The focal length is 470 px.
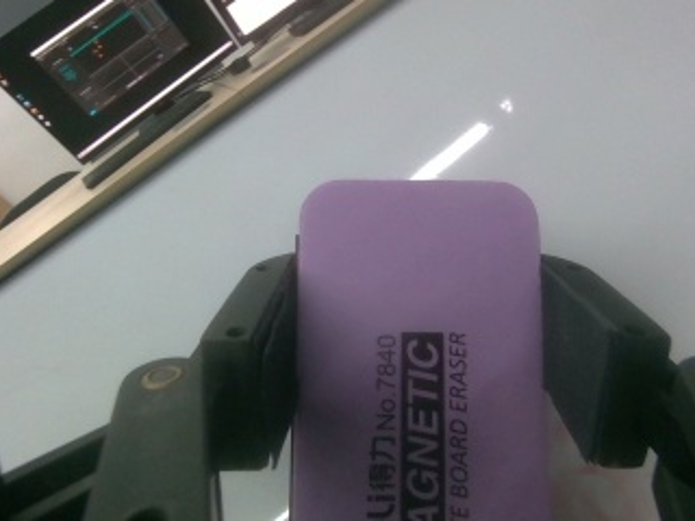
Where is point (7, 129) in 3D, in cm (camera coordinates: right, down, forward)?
(-242.3, -94.1, 346.5)

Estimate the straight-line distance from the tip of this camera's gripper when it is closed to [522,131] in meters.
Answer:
0.056

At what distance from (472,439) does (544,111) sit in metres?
0.090

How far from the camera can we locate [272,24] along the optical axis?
1.368m

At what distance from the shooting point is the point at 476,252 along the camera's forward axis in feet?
0.302

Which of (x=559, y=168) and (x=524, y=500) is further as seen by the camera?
(x=559, y=168)

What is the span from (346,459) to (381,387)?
1.5cm

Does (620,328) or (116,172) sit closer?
(620,328)

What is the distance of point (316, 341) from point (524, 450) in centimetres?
4.3

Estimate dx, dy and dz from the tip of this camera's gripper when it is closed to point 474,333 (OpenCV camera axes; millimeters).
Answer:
(9, 7, -23)

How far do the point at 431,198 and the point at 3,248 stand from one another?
1.563 m

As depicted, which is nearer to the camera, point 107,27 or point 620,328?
point 620,328

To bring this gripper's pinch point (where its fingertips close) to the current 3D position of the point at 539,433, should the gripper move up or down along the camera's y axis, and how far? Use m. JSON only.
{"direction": "down", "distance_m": 0.024}

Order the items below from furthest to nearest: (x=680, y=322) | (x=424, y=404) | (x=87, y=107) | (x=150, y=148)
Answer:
(x=87, y=107) → (x=150, y=148) → (x=680, y=322) → (x=424, y=404)

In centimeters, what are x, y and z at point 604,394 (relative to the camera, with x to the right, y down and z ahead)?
(3.9, 2.0, 7.0)

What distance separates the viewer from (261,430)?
0.076 m

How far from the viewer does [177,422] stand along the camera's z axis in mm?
62

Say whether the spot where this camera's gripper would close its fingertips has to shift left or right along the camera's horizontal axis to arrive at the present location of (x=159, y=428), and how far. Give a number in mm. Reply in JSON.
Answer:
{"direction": "left", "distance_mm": 39}

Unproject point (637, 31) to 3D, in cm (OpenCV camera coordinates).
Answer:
(8.2, -6.5, 12.8)

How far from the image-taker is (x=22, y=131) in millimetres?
3484

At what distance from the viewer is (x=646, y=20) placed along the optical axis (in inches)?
5.04

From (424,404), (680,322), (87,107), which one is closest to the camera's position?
(424,404)

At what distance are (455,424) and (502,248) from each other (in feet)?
0.115

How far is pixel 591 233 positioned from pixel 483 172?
3.3 cm

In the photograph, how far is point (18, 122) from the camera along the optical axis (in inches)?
135.96

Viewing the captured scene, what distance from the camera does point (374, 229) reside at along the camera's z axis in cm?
9.5

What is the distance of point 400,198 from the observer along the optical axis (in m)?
0.095
